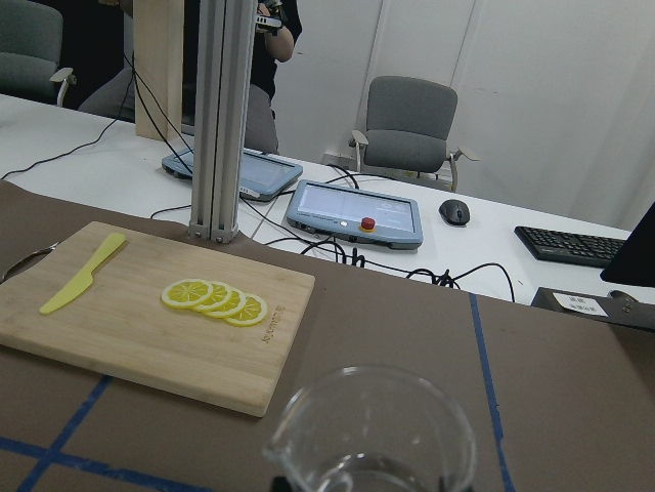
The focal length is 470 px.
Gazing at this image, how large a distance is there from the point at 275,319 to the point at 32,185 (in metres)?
0.735

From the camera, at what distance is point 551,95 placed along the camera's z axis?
235.6 centimetres

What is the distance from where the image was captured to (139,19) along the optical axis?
1.188m

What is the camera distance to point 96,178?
1.059m

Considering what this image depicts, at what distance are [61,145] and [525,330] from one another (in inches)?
45.01

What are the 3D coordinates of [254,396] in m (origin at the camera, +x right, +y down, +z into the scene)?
(-0.072, 0.146, 0.456)

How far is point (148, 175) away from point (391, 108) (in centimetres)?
142.5

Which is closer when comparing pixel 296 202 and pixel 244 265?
pixel 244 265

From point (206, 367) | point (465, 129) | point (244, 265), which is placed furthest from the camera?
point (465, 129)

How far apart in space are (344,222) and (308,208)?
0.296 ft

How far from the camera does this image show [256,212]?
1.044 meters

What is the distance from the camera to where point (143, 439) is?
0.415 metres

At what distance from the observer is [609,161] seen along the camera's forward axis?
94.56 inches

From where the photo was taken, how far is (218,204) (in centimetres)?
67.3

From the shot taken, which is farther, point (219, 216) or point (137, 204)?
point (137, 204)

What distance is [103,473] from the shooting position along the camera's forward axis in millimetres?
383

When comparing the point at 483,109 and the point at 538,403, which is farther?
the point at 483,109

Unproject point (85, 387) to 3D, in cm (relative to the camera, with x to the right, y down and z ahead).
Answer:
(-23.1, 13.6, 44.9)

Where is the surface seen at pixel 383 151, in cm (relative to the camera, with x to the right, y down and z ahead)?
(25.9, -44.3, 225.2)

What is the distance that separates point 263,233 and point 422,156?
1.488 metres

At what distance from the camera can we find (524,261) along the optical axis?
42.07 inches

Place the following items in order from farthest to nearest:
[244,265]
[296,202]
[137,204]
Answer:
1. [296,202]
2. [137,204]
3. [244,265]

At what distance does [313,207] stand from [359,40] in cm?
159.3
